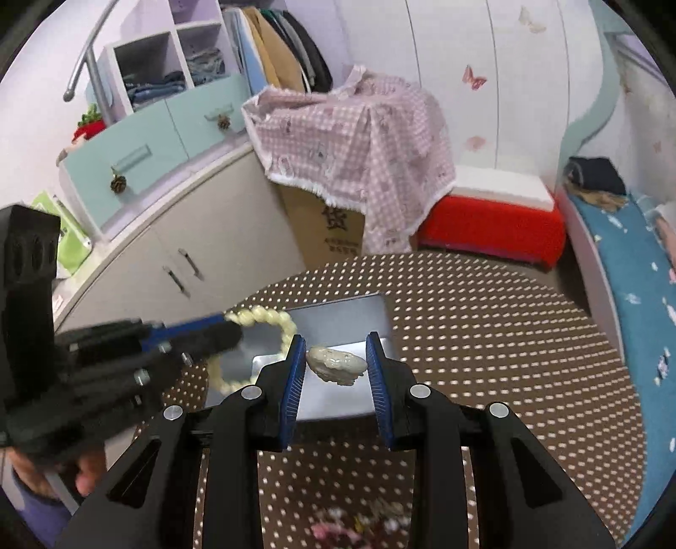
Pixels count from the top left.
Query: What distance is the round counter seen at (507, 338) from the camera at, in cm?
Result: 20.9 cm.
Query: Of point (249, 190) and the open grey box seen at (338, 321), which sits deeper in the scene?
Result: Point (249, 190).
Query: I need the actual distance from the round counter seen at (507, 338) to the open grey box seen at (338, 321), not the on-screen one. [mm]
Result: 167 mm.
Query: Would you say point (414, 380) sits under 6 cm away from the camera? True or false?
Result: False.
